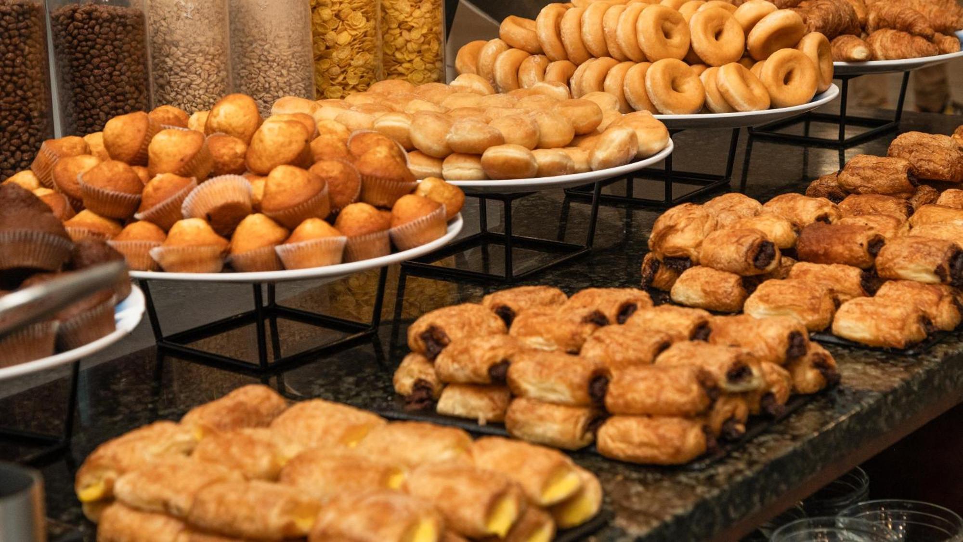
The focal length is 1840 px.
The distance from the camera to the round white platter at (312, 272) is 1.56 m.
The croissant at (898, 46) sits 2.67 m from the camera.
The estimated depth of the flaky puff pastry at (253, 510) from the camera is 1.24 m.
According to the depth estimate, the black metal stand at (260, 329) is 1.67 m from the camera.
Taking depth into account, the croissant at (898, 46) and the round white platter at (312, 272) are 1.37 m apart.
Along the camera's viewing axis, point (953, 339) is 1.70 m out.
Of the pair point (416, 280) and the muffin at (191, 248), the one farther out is point (416, 280).
